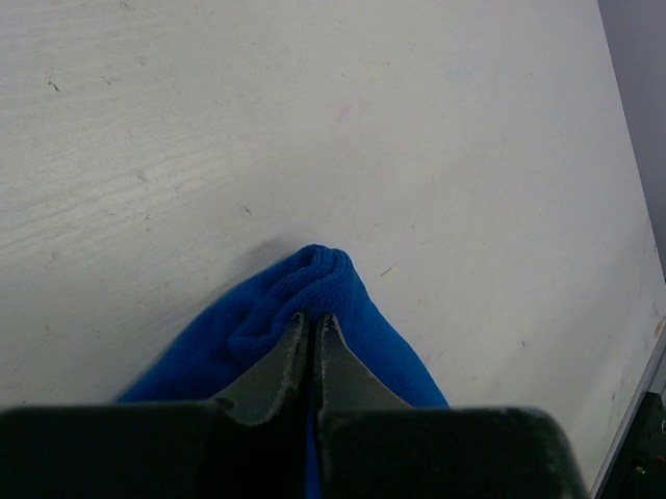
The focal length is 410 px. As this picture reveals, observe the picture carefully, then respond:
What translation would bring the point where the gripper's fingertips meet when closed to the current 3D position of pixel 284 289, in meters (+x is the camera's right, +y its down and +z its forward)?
(-0.012, -0.011, 0.003)

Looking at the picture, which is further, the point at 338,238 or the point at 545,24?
the point at 545,24

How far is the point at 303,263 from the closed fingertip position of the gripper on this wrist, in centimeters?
2.8

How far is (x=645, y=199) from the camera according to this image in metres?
0.50

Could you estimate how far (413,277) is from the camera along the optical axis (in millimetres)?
225

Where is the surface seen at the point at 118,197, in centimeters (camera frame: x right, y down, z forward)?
(-7.7, -1.9, 13.9)

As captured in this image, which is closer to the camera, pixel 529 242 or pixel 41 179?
pixel 41 179

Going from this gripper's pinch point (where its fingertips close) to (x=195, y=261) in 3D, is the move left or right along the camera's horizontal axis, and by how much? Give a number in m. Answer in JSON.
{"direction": "left", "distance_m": 0.047}

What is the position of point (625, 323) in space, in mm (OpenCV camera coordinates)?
(292, 72, 409)

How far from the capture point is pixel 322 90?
195 mm

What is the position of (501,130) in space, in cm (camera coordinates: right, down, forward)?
(11.5, -8.7, 28.8)

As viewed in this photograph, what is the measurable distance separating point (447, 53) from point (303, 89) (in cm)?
12.0

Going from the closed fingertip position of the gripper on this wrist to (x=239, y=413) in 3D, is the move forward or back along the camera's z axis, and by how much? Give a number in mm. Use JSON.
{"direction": "back", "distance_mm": 82}

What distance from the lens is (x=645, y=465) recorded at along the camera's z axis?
0.37 meters

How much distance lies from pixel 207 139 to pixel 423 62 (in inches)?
5.80

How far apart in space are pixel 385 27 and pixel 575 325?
0.923ft

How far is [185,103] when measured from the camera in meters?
0.15

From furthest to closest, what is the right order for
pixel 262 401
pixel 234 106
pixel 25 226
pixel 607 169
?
pixel 607 169 > pixel 234 106 > pixel 25 226 > pixel 262 401

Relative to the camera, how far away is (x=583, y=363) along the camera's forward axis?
0.34 metres

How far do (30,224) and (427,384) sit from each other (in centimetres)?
15.7

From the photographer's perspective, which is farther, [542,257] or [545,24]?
[545,24]

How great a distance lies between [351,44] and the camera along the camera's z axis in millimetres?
208

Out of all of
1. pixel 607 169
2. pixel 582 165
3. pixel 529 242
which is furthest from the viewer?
pixel 607 169

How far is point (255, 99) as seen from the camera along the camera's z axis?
17.3 centimetres

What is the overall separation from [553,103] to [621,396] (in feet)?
0.95

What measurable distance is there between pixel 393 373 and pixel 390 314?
0.05 meters

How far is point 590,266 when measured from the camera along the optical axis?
0.36 metres
